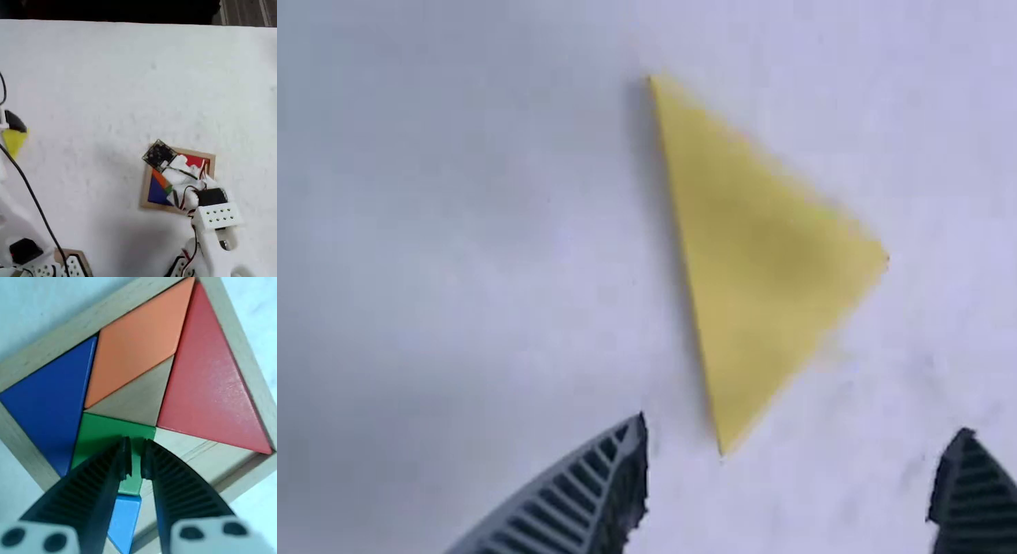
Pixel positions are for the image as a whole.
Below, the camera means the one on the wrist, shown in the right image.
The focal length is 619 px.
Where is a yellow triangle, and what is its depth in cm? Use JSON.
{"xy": [758, 262], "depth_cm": 16.0}
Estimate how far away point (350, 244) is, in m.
0.161
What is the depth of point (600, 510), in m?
0.100
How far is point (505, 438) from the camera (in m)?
0.182
